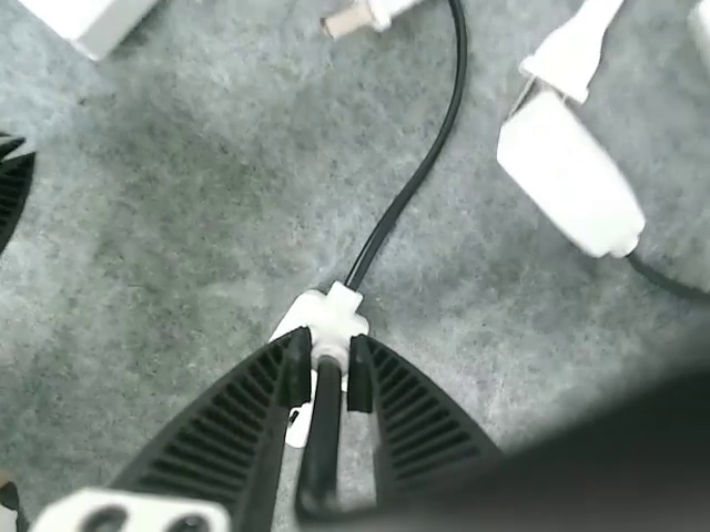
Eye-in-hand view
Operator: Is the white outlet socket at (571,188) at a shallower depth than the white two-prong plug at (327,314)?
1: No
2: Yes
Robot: 2
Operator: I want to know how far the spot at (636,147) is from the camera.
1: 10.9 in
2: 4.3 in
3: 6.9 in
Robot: 3
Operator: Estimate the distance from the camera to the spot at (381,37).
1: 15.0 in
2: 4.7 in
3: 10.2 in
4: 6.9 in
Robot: 4
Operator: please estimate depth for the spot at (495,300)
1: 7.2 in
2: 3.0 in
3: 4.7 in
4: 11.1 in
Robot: 1
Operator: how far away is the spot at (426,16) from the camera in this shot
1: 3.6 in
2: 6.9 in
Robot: 2
